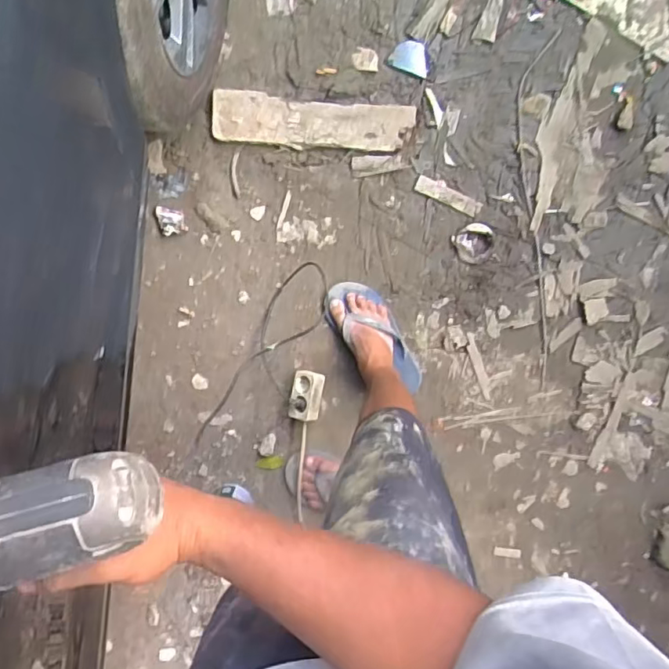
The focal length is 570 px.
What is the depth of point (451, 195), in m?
1.233
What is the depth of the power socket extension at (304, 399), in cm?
124.3
